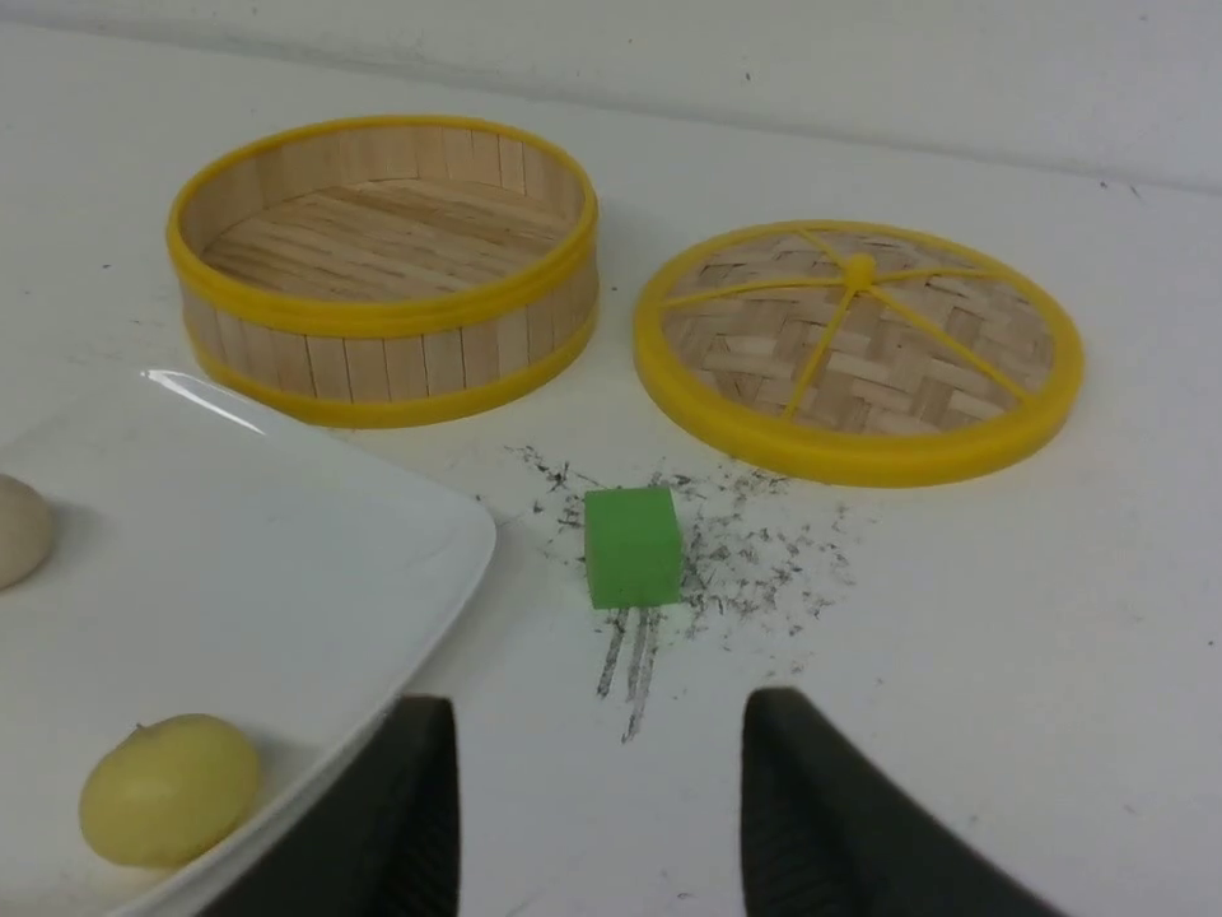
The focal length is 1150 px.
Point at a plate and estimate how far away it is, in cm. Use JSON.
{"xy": [251, 590], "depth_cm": 46.4}
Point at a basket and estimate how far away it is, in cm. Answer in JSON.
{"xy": [381, 237], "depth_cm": 64.1}
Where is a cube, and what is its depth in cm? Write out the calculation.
Pixel: (630, 524)
Edges: (631, 489), (635, 606)
Size in pixels = √((635 - 631)² + (606 - 489)²) = 117 px
Real size ≈ 4.7 cm
Distance = focal length · real size / size in pixels = 1150 · 4.7 / 117 = 46.2 cm
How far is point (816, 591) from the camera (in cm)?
46.7
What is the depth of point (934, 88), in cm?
76.5
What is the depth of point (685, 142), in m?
0.80
